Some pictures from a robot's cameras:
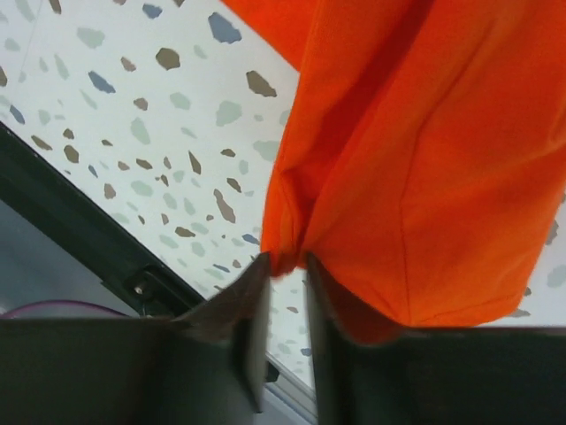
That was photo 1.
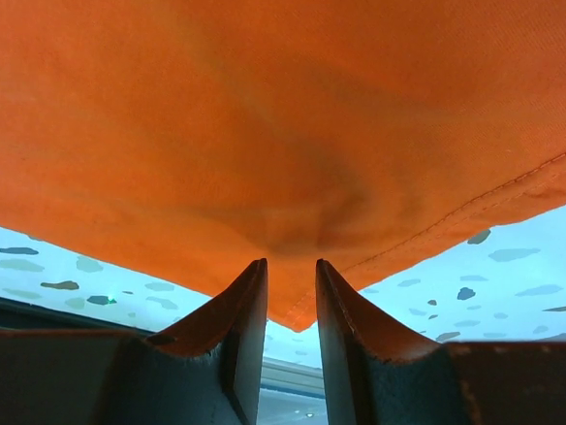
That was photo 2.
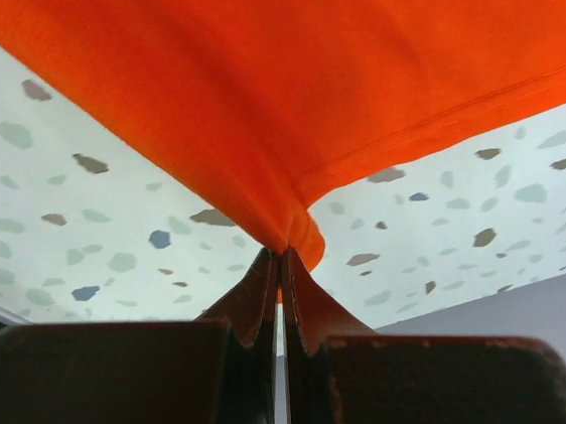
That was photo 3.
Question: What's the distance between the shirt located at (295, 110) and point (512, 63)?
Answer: around 9.3 cm

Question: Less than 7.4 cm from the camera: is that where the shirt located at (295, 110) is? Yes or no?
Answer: no

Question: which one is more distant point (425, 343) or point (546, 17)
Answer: point (546, 17)

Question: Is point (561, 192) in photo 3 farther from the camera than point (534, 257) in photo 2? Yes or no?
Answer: yes

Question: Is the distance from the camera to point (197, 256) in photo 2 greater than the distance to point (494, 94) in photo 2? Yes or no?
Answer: yes

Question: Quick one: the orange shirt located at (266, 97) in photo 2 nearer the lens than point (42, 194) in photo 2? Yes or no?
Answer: yes

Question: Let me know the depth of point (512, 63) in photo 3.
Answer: around 16.3 cm

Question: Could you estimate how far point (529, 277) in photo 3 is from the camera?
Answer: around 30.2 cm

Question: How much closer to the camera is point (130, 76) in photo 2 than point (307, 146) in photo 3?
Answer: 8.3 cm

